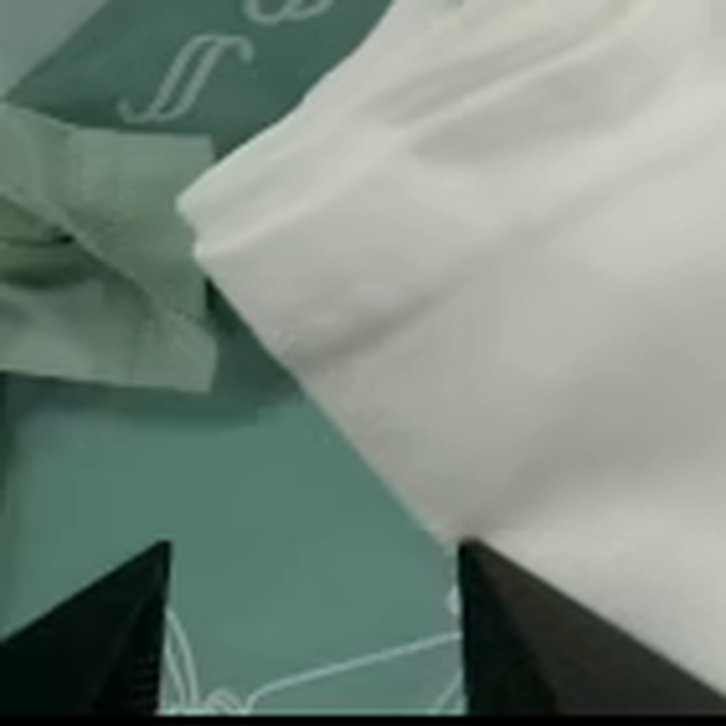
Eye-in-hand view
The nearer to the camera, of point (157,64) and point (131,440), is point (157,64).
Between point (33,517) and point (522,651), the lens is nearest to point (522,651).
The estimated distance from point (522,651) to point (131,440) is 139mm.
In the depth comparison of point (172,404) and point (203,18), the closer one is point (203,18).
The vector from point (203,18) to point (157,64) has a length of 15mm.
